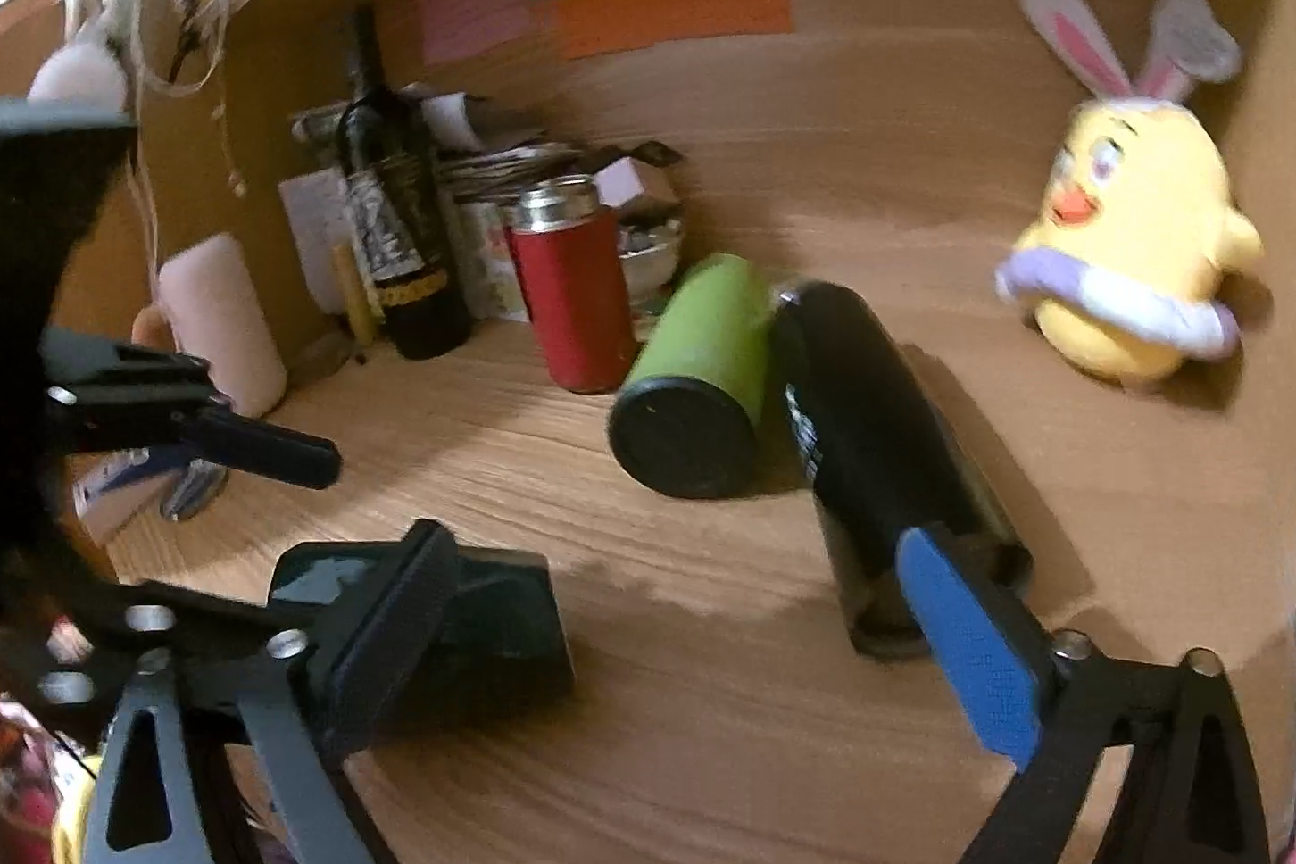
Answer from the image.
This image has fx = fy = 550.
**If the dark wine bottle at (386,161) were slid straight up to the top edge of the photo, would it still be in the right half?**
No.

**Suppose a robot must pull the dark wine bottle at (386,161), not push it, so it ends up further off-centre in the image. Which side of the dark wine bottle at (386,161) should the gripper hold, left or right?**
Left.

